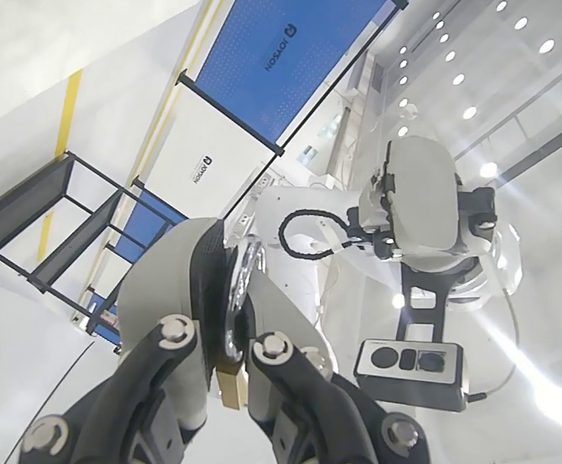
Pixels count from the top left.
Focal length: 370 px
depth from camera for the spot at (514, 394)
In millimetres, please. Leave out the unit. 6387
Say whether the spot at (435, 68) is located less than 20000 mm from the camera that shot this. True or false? true
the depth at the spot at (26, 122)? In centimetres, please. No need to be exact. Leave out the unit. 154
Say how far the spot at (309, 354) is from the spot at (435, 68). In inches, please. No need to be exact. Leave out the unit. 409
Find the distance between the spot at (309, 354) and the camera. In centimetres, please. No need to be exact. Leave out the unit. 9
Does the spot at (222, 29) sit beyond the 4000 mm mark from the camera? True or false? false
